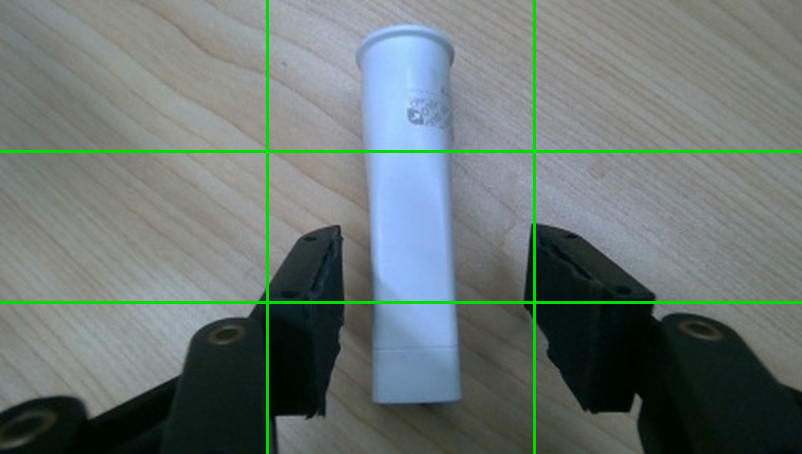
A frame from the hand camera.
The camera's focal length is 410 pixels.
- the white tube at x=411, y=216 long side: 87 mm.
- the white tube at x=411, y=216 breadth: 19 mm.
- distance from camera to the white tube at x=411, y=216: 95 mm.
